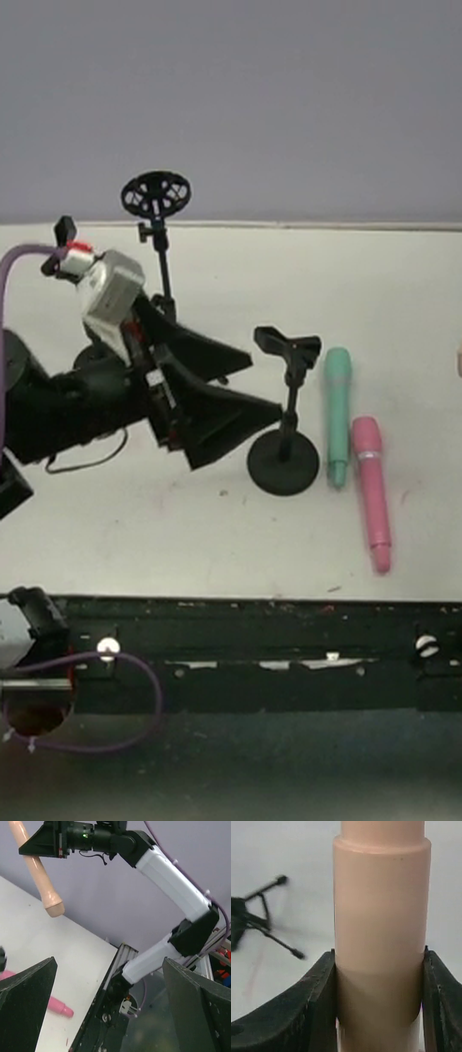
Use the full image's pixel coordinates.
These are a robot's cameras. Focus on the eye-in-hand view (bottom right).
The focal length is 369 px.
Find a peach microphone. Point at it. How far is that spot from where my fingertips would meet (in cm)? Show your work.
Where the fingertips would meet: pixel (382, 957), depth ≈ 14.9 cm
Peach microphone: pixel (380, 907), depth ≈ 11.1 cm
Forward = object depth − fingertip depth = 11.1 − 14.9 = -3.8 cm
Right of the fingertips ≈ 0.1 cm
Down from the fingertips ≈ -2.0 cm
Total distance = √(forward² + right² + down²) = √((-3.8)² + 0.1² + (-2.0)²) = 4.3 cm
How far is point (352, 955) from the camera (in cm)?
11.9
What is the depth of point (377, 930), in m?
0.11
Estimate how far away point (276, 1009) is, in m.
0.09
